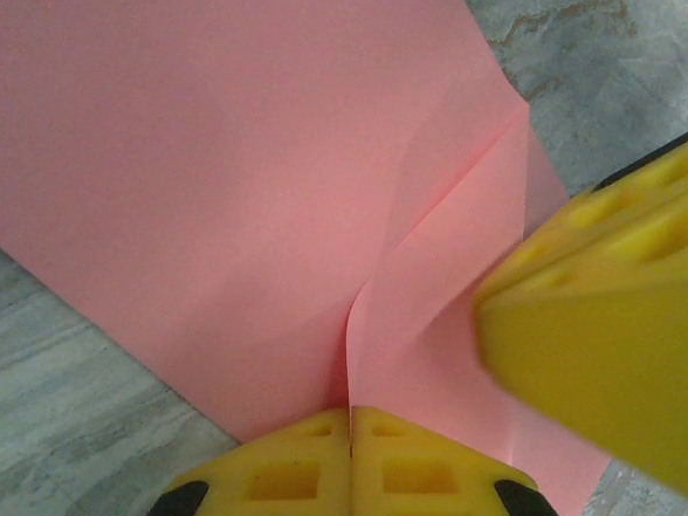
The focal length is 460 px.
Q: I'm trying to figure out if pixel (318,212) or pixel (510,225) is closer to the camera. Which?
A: pixel (318,212)
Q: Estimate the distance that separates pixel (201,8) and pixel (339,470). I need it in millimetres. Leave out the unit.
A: 76
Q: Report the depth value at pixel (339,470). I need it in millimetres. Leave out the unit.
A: 66
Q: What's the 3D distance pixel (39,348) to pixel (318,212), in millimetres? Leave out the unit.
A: 51
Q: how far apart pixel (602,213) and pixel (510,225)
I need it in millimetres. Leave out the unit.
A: 31
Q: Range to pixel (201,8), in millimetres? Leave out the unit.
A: 75
